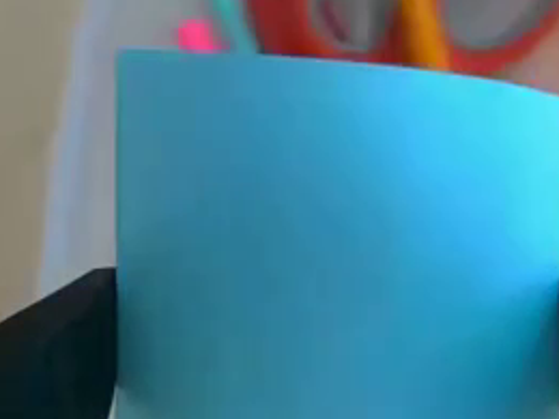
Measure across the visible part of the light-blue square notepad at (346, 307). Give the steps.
Actual size ≈ 5.9 cm
Endpoints: (120, 306), (558, 308)
Size in the image = √((558 − 120)² + (308 − 306)²) = 438 px
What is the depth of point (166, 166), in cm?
8.7
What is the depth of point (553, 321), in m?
0.095
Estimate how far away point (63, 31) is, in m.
0.202
